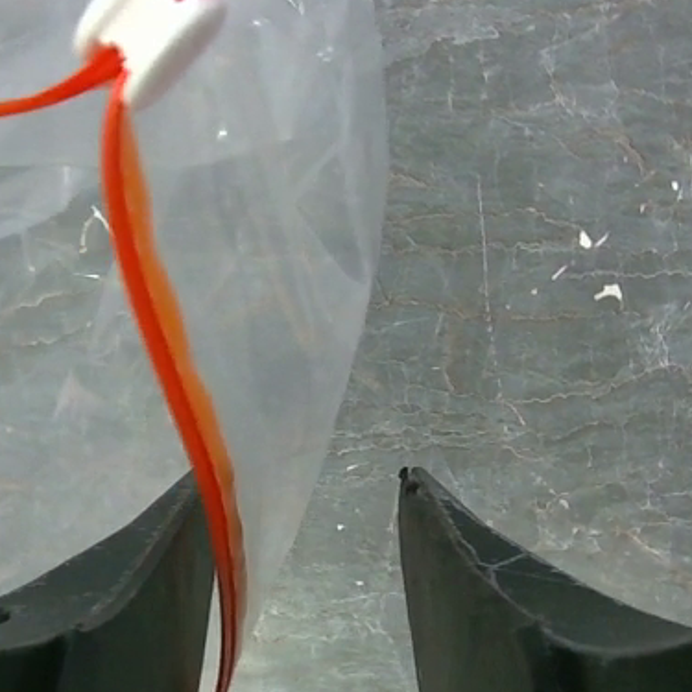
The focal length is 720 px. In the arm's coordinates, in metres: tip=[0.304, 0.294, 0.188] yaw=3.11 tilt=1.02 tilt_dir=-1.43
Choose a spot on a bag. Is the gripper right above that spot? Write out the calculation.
Bag: pixel (30, 453)
Spot straight below the gripper: (414, 476)
Gap right in the picture ~ -0.195 m
Gap up in the picture ~ 0.011 m
Picture right, in the arm's axes = (cos(yaw), sin(yaw)) = (cos(3.11), sin(3.11)) = (-1.000, 0.032)
Picture up, in the arm's axes = (-sin(yaw), cos(yaw)) = (-0.032, -1.000)
Move = gap right * picture right + gap up * picture up = -0.195 * (-1.000, 0.032) + 0.011 * (-0.032, -1.000) = (0.195, -0.017) m
New position = tip + move = (0.304, 0.294) + (0.195, -0.017) = (0.499, 0.277) m
Distance to move = sqrt(0.195**2 + (-0.017)**2) = 0.196 m
Lined up (within 0.02 m)? 0.196 >= 0.02, so no
